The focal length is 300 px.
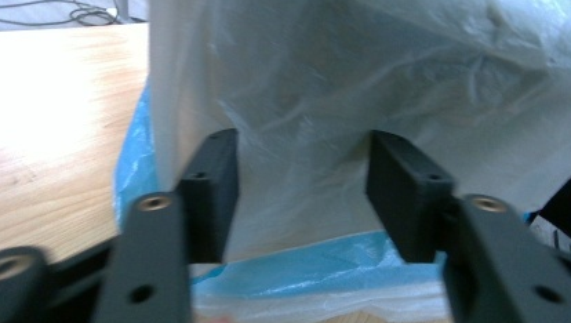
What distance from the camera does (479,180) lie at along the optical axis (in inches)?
5.18

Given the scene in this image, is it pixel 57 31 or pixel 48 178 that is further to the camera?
pixel 57 31

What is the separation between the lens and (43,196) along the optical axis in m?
0.215

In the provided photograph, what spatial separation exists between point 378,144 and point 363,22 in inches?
1.51

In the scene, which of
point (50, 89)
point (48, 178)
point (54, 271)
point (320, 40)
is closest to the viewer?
point (54, 271)

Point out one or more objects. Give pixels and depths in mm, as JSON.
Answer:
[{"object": "white bag liner", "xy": [326, 101], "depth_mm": 100}]

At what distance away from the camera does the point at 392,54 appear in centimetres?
9.4

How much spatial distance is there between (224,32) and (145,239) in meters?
0.065

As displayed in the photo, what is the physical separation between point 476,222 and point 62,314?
0.302 feet

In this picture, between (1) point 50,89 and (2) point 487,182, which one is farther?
(1) point 50,89

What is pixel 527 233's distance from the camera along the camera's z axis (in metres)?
0.064

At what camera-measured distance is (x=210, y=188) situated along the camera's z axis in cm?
7.7

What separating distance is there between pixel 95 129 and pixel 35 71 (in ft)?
0.380

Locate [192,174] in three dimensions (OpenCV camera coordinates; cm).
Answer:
(-2.5, 0.3, 7.9)

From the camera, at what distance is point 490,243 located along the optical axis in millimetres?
62

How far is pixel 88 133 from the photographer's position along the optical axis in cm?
27.2

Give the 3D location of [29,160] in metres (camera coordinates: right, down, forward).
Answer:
(-0.201, 0.000, 0.233)

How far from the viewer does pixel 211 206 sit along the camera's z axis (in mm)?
79
